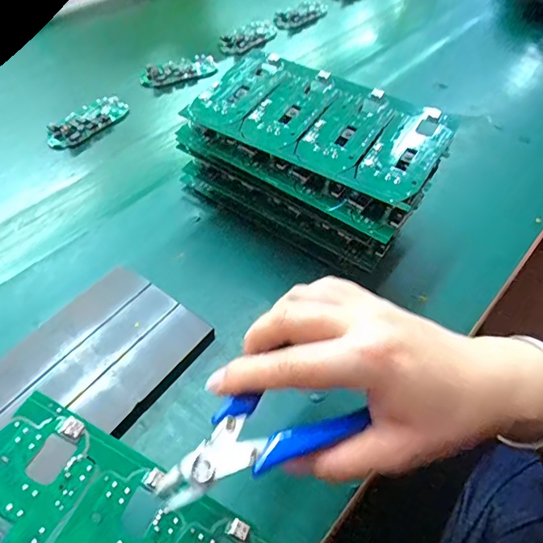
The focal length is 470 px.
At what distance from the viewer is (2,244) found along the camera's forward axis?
0.406 meters

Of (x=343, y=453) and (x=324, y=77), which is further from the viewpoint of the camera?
(x=324, y=77)

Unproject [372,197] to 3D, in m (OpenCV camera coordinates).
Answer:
(0.069, -0.050, 0.321)

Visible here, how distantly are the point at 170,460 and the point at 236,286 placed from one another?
144mm

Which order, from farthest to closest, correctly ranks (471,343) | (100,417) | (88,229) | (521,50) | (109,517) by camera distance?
(521,50) > (88,229) > (100,417) > (471,343) > (109,517)

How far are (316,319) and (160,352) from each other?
146 millimetres

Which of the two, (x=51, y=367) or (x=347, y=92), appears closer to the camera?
(x=51, y=367)

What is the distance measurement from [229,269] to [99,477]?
206mm

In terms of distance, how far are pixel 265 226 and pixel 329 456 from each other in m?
0.221

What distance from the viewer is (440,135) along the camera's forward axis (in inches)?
13.70

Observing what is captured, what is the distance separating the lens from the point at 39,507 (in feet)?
0.673

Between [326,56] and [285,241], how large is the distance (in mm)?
361

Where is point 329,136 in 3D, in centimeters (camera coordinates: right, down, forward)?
(4.2, -9.9, 34.6)

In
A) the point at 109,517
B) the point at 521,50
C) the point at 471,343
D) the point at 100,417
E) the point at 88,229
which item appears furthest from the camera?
the point at 521,50

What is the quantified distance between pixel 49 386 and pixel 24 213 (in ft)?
0.621

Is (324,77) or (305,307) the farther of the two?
(324,77)

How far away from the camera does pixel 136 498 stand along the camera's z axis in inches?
8.87

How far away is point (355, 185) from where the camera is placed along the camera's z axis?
32.5cm

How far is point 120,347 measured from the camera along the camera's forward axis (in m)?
0.334

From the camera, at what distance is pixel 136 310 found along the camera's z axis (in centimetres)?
35.4

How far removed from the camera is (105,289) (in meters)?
0.367

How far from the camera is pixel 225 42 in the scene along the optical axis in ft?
2.008

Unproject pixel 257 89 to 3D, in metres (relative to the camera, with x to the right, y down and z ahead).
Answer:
(-0.011, -0.146, 0.378)
